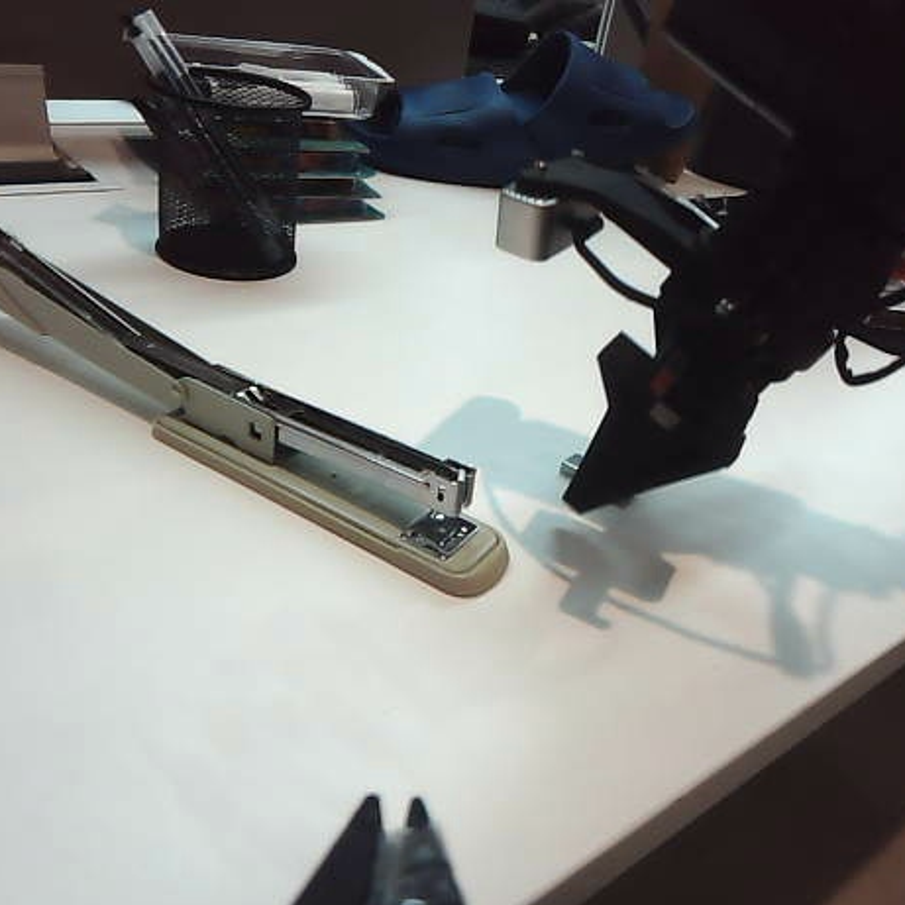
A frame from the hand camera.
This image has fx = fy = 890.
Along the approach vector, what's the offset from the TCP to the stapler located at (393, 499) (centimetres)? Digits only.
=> 24.4
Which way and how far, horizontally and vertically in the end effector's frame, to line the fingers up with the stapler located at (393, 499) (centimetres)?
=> left 2.7, then down 10.4
